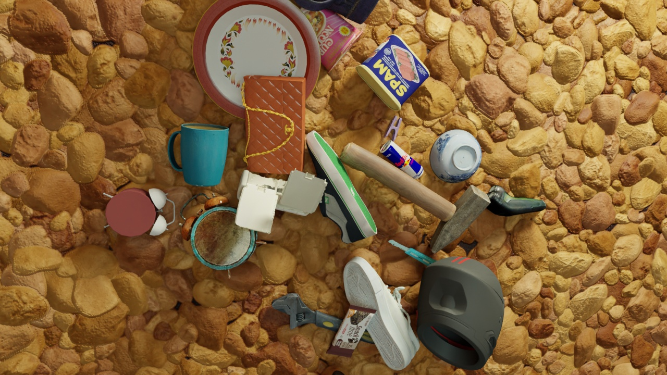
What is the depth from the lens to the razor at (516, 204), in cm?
103.1
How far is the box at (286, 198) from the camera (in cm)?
83.0
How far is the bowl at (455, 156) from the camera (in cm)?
98.5
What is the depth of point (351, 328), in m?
0.967
